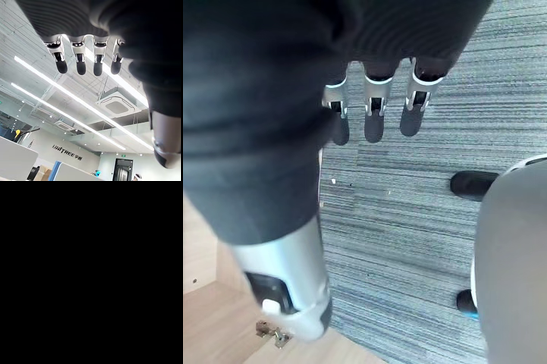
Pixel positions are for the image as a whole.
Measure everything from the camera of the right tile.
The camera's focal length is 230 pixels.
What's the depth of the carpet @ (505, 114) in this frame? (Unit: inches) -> About 21.3in.
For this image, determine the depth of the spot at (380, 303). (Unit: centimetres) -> 65.1cm from the camera.
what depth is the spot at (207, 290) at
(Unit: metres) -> I'd say 0.699m.
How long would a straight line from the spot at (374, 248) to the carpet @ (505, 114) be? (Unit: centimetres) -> Somewhere around 45.4cm.
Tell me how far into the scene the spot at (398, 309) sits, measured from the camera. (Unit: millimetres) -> I'd say 635mm.
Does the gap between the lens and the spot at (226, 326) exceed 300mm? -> yes
